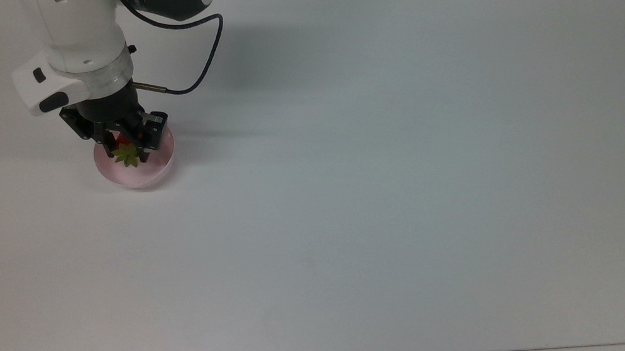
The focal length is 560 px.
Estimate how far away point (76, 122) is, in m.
0.75
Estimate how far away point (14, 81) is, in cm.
63.1
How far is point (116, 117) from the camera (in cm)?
69.8
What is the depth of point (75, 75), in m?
0.61
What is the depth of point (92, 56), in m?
0.60
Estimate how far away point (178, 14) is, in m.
0.63
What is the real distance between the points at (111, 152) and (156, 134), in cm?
11.2
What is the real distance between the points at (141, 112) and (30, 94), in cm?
14.6
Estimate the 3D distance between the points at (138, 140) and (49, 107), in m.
0.15
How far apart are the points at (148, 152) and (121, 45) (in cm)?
21.6
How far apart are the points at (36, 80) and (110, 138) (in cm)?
18.9
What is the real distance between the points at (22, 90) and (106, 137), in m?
0.18
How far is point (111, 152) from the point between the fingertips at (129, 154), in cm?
2.4
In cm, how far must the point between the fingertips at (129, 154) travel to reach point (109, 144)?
3.5
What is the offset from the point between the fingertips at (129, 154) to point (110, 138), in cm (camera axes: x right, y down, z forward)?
-1.8, -2.4, -2.3
